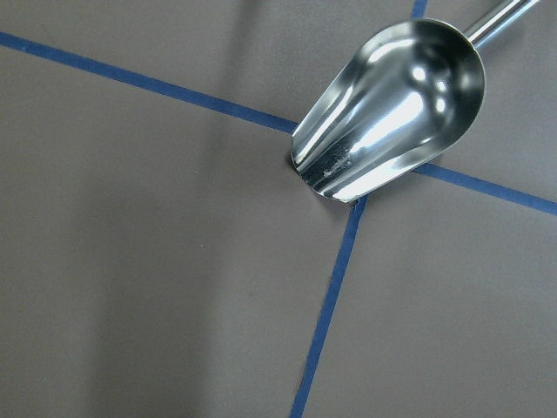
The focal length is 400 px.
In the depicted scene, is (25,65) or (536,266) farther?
(536,266)

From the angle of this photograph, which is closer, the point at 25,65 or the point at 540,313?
the point at 25,65

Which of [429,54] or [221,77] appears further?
[221,77]

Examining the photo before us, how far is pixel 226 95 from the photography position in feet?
1.059

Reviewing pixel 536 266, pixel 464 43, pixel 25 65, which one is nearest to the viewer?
pixel 464 43

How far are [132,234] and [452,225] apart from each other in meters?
0.263

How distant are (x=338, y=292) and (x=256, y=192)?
4.18 inches

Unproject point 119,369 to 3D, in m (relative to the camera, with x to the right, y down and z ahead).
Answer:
(-0.129, 0.131, 0.325)

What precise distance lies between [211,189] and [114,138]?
0.086 metres

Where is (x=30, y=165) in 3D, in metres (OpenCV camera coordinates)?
(-0.197, -0.033, 0.317)

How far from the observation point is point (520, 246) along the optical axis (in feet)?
1.114

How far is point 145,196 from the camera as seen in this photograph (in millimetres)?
322

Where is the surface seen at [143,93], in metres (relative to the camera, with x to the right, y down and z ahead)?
(-0.108, -0.091, 0.319)

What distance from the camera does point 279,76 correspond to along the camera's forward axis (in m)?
0.325

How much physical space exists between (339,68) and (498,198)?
171 mm

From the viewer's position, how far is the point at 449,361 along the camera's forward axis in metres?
0.339

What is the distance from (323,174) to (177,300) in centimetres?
15.6

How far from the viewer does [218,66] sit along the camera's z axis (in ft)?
1.056

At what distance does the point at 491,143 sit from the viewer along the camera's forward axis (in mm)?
335

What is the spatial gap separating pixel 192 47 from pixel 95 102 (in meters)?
0.088

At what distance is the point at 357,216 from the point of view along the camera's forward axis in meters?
0.332

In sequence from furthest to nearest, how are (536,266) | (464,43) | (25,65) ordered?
(536,266) → (25,65) → (464,43)

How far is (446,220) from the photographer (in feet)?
1.100
